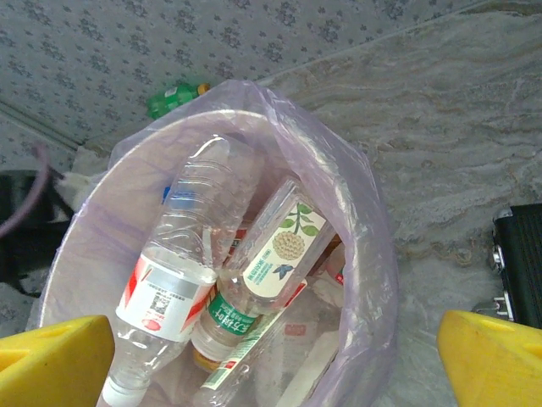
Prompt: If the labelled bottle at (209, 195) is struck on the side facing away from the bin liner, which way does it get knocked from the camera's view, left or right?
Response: Left.

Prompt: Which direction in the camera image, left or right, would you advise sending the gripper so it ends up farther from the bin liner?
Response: Right.

